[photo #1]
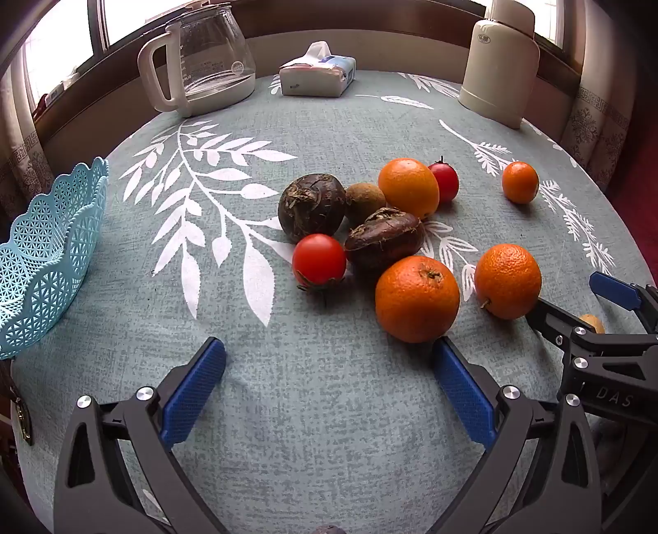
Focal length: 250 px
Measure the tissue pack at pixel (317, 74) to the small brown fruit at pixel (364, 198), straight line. 27.0 cm.
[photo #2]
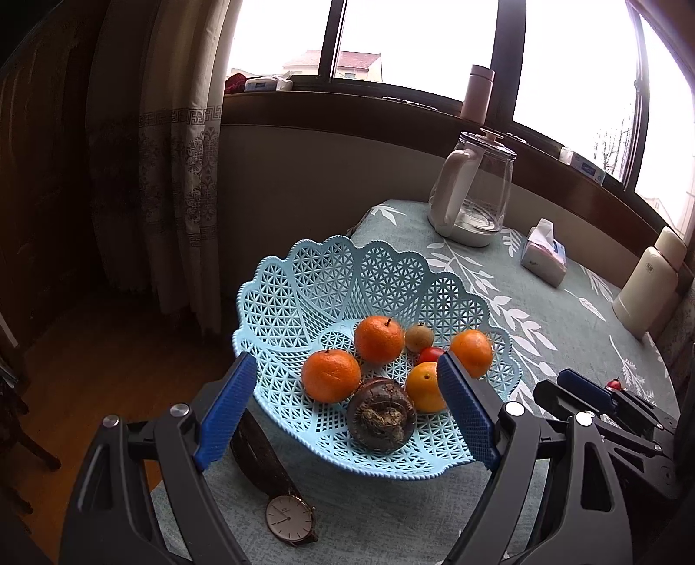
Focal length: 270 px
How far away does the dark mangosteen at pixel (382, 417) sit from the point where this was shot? 13.4 cm.
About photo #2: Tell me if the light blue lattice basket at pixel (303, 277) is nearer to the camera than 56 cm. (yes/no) Yes.
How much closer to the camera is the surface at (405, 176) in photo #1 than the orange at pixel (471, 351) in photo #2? 4.2 cm.
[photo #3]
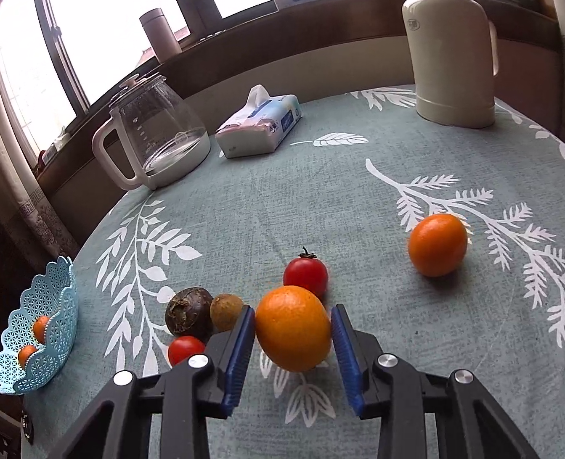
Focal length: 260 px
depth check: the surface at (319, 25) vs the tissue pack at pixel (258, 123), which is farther The surface at (319, 25).
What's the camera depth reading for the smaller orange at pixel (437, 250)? 13.0 cm.
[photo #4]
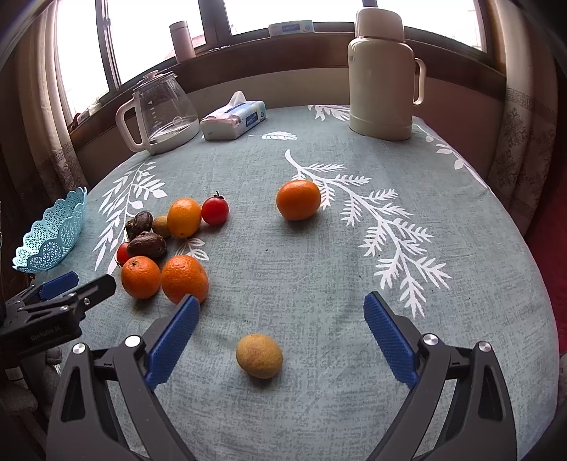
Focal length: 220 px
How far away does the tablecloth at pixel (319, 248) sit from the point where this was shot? 18.2 cm.
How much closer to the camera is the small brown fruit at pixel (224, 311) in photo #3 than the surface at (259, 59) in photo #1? 26.0 cm.
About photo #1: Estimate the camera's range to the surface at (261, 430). 8.9 cm.
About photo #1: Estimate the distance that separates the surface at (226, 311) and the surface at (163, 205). 12.6 cm.
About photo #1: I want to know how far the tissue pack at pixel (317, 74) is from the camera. 27.7 cm.
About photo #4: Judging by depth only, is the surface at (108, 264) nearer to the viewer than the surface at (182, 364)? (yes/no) No.
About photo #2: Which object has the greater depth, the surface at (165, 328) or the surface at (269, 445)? The surface at (165, 328).
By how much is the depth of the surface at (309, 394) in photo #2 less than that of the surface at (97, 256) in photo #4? 5.6 cm.
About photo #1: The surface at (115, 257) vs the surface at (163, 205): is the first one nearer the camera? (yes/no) Yes.
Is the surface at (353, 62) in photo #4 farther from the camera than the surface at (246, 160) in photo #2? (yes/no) No.
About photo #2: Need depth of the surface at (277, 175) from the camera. 75.1 cm.
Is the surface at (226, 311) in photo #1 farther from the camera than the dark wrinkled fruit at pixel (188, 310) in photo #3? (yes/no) No.
